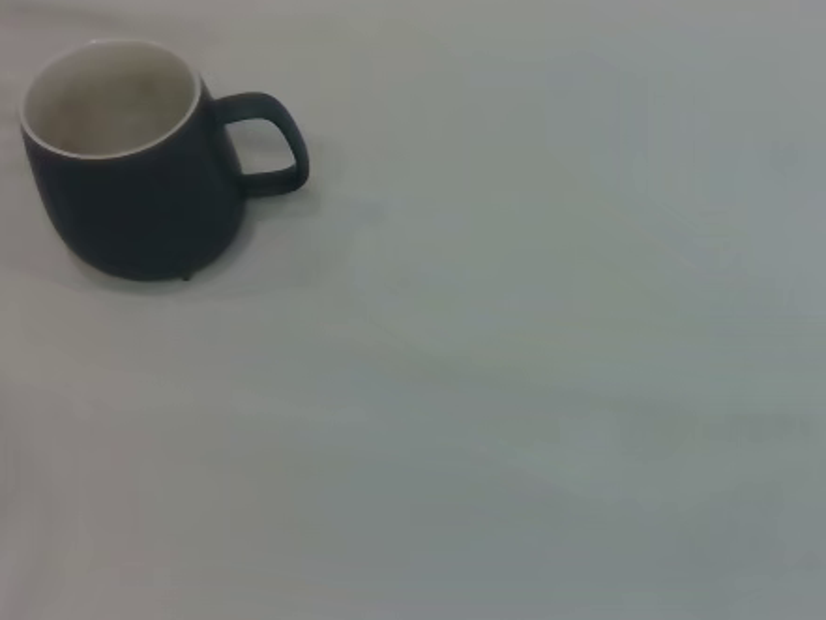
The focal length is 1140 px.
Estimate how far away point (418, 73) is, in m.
0.646
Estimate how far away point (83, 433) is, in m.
0.520
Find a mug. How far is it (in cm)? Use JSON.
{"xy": [132, 158], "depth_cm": 49.6}
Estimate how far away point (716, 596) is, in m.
0.490
